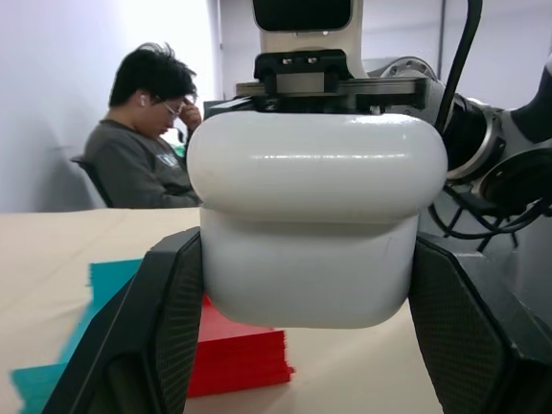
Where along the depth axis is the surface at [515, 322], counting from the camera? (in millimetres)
Roughly 59 mm from the viewpoint.
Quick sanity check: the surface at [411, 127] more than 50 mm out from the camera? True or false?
True.
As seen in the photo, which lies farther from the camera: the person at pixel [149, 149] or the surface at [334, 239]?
The person at pixel [149, 149] is the farther one.
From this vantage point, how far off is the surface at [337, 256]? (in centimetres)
Somewhere near 8.3 cm.
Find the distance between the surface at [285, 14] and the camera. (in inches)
Somewhere near 6.0 in.
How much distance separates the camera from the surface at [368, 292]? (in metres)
Estimated at 0.084 m.
